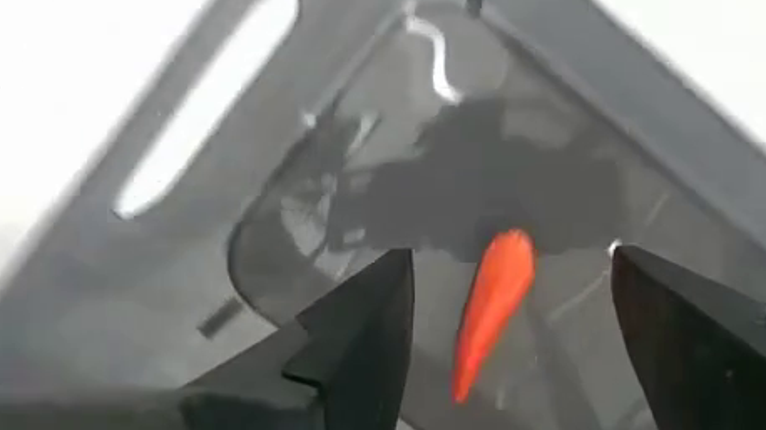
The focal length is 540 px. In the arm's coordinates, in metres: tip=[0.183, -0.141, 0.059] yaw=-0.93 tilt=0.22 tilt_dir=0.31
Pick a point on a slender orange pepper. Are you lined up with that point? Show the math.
Slender orange pepper: pixel (505, 273)
Spot straight below the gripper: (477, 214)
Error right in the picture ≈ 0.008 m
Error up in the picture ≈ -0.016 m
Picture right, in the arm's axes = (cos(yaw), sin(yaw)) = (cos(-0.93), sin(-0.93)) = (0.598, -0.802)
Picture up, in the arm's axes = (-sin(yaw), cos(yaw)) = (0.802, 0.598)
Move = error right · picture right + error up · picture up = 0.008 · (0.598, -0.802) + (-0.016) · (0.802, 0.598) = (-0.008, -0.016) m
Target = tip + move = (0.183, -0.141) + (-0.008, -0.016) = (0.175, -0.157) m
Length of the move = √((-0.008)² + (-0.016)²) = 0.018 m
Lined up (within 0.02 m)? 0.018 < 0.02, so yes
